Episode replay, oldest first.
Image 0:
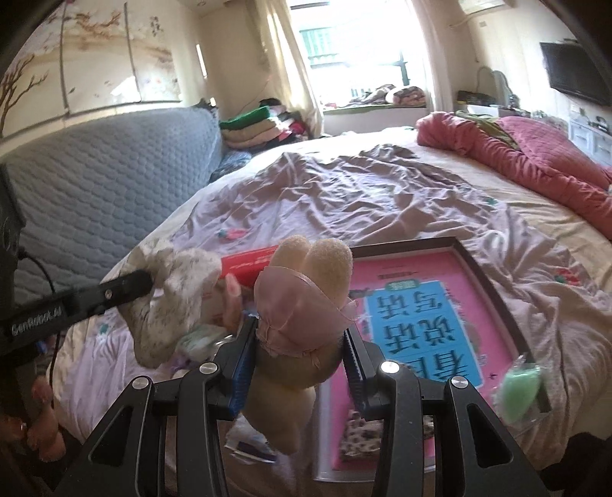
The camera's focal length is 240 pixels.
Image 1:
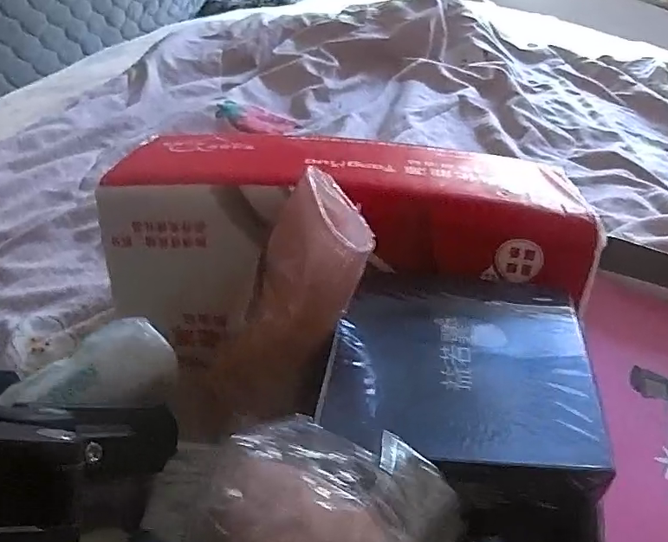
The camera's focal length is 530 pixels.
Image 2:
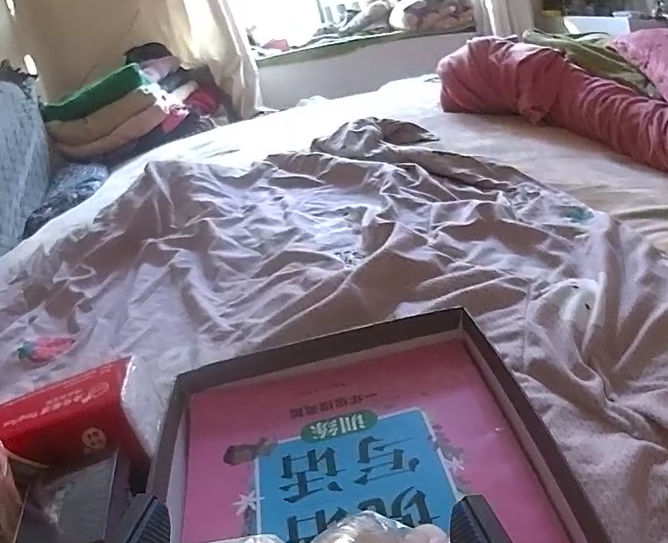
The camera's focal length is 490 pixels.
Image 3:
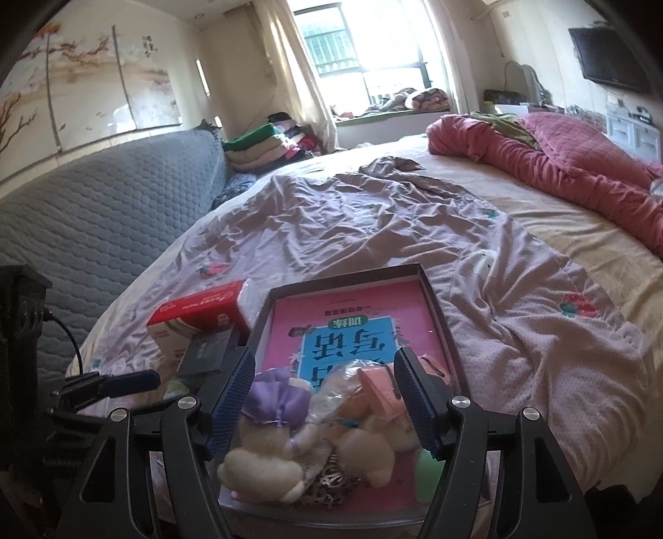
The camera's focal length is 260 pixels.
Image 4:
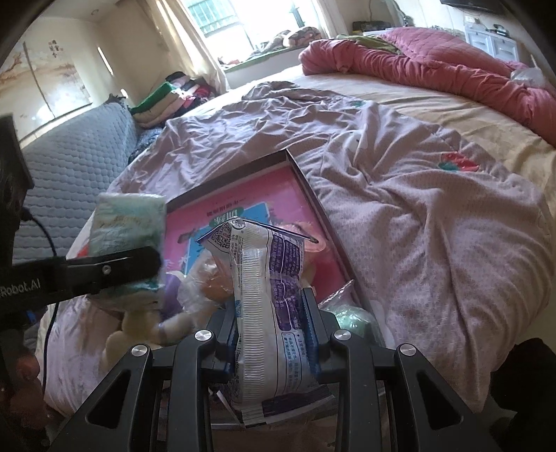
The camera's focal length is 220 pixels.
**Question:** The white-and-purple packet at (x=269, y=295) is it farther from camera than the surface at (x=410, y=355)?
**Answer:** Yes.

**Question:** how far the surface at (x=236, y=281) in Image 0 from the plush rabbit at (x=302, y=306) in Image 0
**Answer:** Best guess: 21.0 centimetres.

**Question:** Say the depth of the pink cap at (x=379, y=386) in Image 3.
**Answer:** Depth: 17.0 centimetres.

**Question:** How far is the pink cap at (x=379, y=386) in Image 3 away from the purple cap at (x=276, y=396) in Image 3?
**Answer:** Approximately 7.4 centimetres.

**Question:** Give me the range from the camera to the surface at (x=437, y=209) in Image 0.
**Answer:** The camera is 45.4 centimetres from the surface at (x=437, y=209) in Image 0.

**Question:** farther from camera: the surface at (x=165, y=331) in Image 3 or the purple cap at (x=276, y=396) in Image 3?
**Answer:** The surface at (x=165, y=331) in Image 3, I'd say.

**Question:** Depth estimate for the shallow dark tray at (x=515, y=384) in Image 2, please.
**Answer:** It's about 27.5 centimetres away.

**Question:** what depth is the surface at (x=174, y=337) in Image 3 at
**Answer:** The surface at (x=174, y=337) in Image 3 sits about 31.8 centimetres away.

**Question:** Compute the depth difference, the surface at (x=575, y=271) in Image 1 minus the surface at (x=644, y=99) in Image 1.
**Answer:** Close to -45.5 centimetres.

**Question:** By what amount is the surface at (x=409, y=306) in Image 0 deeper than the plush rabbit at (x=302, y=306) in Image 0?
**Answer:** Close to 18.4 centimetres.

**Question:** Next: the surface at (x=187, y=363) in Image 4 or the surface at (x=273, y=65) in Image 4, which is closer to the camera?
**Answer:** The surface at (x=187, y=363) in Image 4 is closest.

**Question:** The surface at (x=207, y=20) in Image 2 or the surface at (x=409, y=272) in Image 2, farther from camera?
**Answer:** The surface at (x=207, y=20) in Image 2 is farther.

